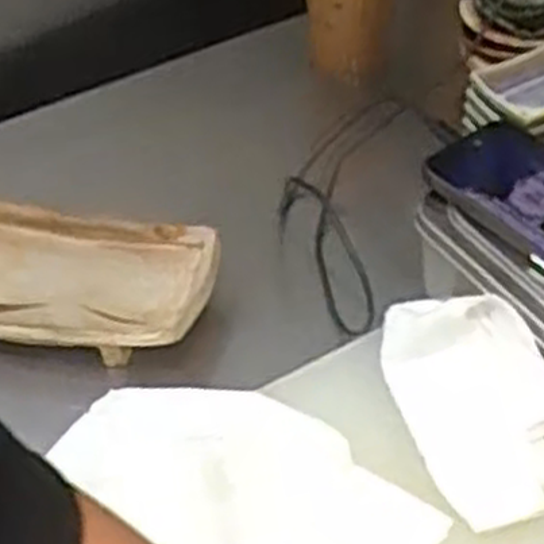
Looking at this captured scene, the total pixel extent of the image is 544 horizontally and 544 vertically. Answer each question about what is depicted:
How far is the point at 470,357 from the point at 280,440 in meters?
0.114

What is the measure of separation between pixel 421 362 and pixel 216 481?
5.23 inches

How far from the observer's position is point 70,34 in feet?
3.466

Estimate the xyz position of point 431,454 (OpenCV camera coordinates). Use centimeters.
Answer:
(8.4, 9.6, 55.7)

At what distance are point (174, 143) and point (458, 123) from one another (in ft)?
0.928

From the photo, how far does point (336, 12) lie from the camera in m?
0.847

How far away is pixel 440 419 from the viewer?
0.564 metres

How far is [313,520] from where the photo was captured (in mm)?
533

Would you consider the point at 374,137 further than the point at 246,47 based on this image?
No

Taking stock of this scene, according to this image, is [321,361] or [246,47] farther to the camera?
[246,47]

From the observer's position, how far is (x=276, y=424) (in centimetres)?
57.8

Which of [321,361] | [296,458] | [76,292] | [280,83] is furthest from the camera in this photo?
[280,83]

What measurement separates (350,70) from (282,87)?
0.193 ft

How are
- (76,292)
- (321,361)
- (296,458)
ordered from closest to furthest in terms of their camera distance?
(296,458), (321,361), (76,292)

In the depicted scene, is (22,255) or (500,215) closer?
(500,215)

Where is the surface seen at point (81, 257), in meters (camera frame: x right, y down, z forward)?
(-0.129, -0.010, 0.723)

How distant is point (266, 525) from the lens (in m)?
0.534

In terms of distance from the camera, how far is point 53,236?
2.401 ft

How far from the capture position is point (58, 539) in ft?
1.020

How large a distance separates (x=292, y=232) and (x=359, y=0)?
21.6 cm

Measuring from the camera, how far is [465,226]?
631 mm

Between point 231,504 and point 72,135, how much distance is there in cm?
46.2

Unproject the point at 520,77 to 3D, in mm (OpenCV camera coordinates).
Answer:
(173, -135, 740)
